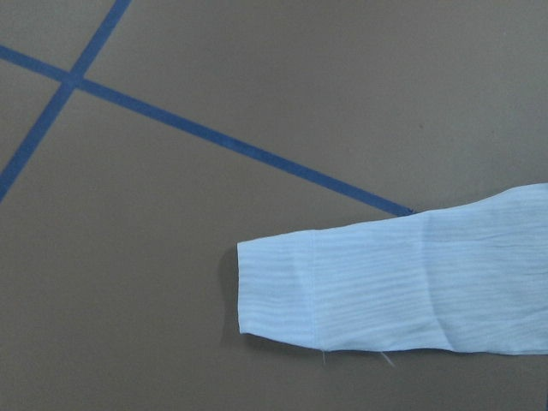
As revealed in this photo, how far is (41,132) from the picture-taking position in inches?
9.98

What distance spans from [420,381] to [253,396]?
10.4 centimetres

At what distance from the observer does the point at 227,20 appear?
0.303 meters

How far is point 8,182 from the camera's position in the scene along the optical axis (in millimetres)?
241

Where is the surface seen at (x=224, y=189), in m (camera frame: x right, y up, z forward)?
(-0.033, 0.012, 0.262)

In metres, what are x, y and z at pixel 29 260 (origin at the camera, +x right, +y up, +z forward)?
(-0.141, -0.031, 0.229)

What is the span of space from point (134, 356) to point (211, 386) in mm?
46

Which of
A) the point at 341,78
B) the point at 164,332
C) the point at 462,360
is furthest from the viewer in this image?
the point at 341,78

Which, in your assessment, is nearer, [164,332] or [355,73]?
[164,332]

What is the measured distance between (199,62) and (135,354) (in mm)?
200

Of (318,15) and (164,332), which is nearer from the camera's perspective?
(164,332)

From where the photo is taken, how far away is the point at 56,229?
0.777 feet

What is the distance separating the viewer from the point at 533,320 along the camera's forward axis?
0.878ft

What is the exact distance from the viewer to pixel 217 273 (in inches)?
9.63

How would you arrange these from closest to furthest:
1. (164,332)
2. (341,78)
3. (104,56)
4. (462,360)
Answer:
1. (164,332)
2. (462,360)
3. (104,56)
4. (341,78)

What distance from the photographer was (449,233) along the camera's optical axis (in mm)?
272

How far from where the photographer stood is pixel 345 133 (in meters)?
0.291

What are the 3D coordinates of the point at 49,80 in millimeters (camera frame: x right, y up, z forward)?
(-150, 85, 264)

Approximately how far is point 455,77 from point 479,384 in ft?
0.759

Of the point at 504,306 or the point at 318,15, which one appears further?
the point at 318,15

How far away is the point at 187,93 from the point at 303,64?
0.091 metres

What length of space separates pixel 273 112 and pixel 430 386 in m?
0.208

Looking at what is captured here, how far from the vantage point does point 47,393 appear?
21.1 centimetres
